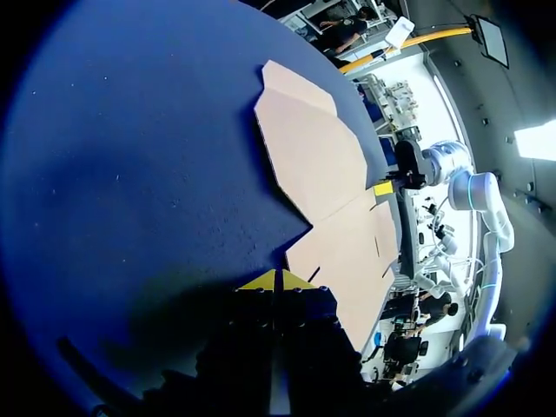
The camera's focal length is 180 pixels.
How far from the camera would you say the spot at pixel (199, 253) is (centimetres)? Just the number. Answer: 8
Quick one: depth of the spot at pixel (283, 107) (centimetres)? Just the number. Answer: 16
distance camera the spot at pixel (335, 289)
In centimetres, please. Just the number. Answer: 16
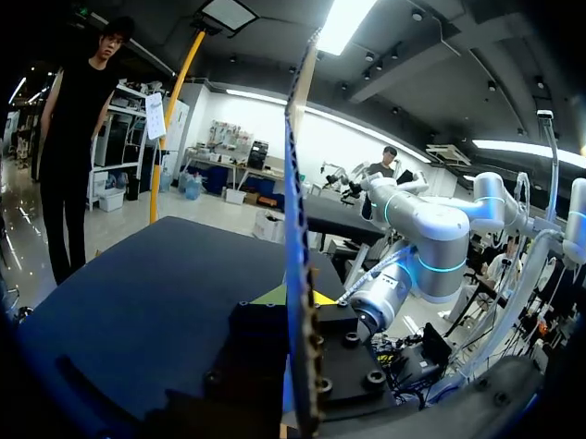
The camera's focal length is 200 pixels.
How far from the camera would you say the spot at pixel (214, 185) is (centimetres)? Just the number. Answer: 414
Quick one: depth of the spot at pixel (255, 232) (centimetres)? Just the number. Answer: 256
distance camera the spot at pixel (263, 240)
In centimetres, please. Just the number. Answer: 74
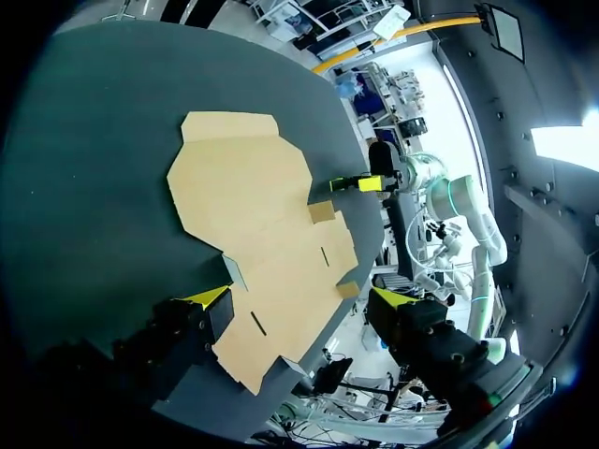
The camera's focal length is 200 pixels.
How far from the camera would you say the spot at pixel (412, 215) is (centimetres)? Just the number. Answer: 171
Quick one: depth of the spot at pixel (450, 258) (centimetres)? Just the number. Answer: 120
distance camera the spot at pixel (339, 279)
In centimetres, please. Just the number. Answer: 40
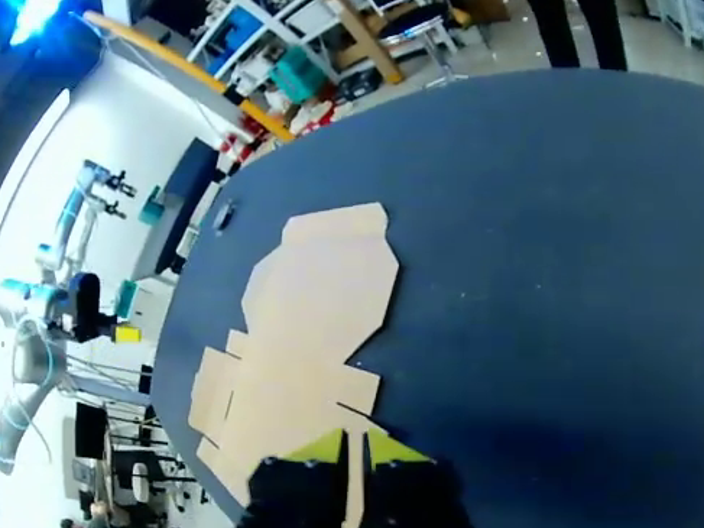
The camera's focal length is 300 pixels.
How far from the camera would you say the spot at pixel (317, 473) is (centimetres)? Just the number. Answer: 6
Quick one: depth of the spot at pixel (178, 321) (centimetres)? Just the number. Answer: 65
distance camera the spot at pixel (315, 421)
In centimetres, please. Just the number. Answer: 27
